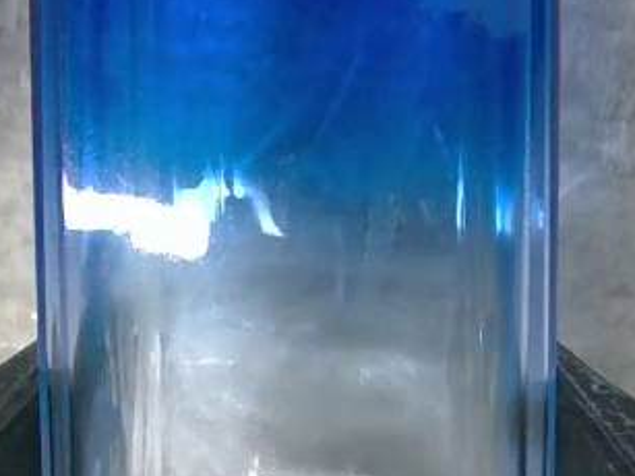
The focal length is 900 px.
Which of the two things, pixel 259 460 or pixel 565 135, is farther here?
pixel 565 135

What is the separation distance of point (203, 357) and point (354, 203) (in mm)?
24

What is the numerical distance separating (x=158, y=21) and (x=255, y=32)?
0.035 feet

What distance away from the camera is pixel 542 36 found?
9.7 cm

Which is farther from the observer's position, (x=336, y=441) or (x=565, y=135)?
(x=565, y=135)

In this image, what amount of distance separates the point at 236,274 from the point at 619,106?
11.6 centimetres

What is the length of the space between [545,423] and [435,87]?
0.040 m

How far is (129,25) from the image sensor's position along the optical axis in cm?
9.7

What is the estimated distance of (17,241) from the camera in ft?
0.718

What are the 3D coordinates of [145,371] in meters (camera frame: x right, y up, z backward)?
(-0.019, -0.015, -0.102)

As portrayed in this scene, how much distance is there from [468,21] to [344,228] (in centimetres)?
2.6

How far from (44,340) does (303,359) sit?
0.099ft

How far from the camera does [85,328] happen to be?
0.102 metres

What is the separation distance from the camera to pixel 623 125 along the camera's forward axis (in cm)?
18.5

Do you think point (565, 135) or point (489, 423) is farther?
point (565, 135)

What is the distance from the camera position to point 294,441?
0.101 m

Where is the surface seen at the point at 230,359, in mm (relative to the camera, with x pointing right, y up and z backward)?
(-10, -13, -101)

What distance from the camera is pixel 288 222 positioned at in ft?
0.323

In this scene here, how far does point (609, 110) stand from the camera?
7.30 inches

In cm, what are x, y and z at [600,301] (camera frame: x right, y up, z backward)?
(6.2, -1.4, -19.3)

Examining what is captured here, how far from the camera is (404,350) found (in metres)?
0.099
